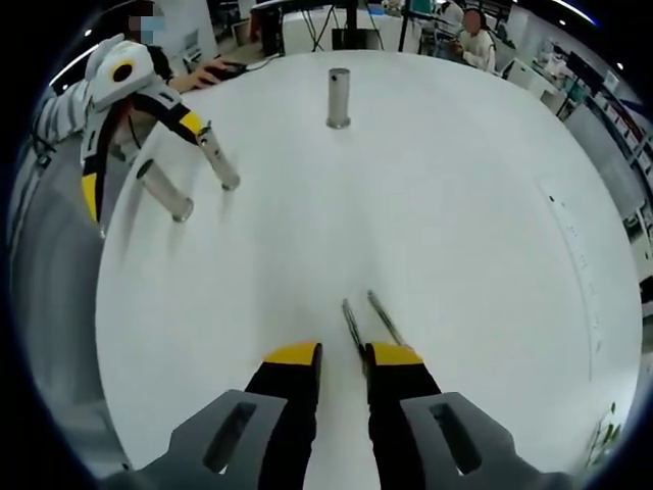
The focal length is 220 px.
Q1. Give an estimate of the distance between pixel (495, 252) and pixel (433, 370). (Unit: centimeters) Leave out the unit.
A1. 10.7

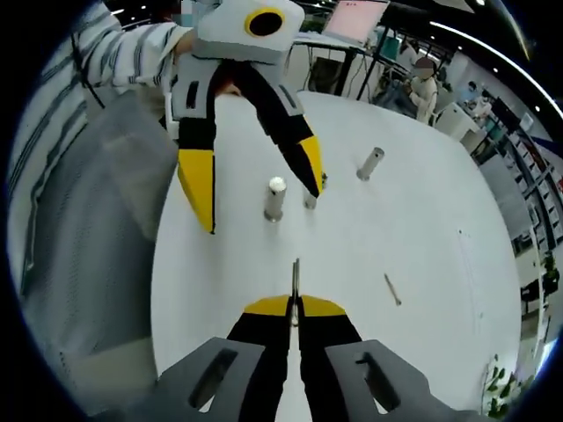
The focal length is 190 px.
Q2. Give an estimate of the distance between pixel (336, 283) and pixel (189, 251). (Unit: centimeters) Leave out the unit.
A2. 18.8

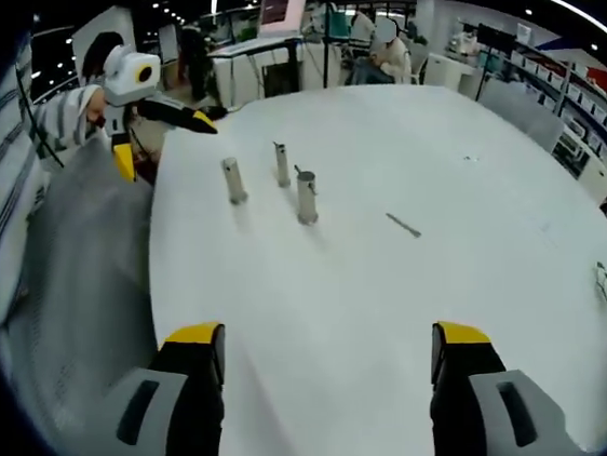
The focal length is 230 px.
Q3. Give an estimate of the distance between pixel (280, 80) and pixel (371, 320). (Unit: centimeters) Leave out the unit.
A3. 262.8

